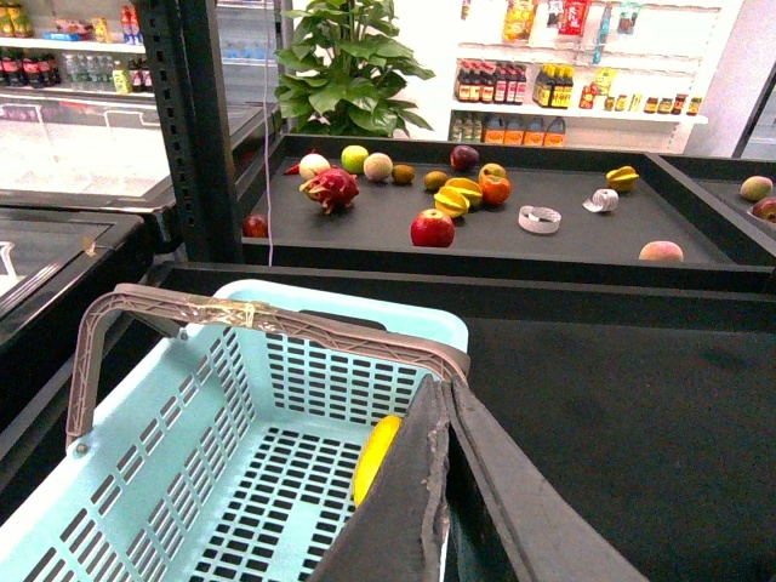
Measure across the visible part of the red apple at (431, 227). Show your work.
Real size ≈ 9.2 cm
Endpoints: (411, 227), (454, 227)
Size in pixels = 454 - 411 = 43 px
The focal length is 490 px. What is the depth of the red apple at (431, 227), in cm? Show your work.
Distance from the camera = focal length · real size / size in pixels = 490 · 9.2 / 43 = 104.8 cm
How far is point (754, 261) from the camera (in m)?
1.052
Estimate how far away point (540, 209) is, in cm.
124.0
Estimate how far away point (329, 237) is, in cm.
112.2
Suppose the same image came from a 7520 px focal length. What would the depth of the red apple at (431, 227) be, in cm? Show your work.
Distance from the camera = focal length · real size / size in pixels = 7520 · 9.2 / 43 = 1608.9 cm
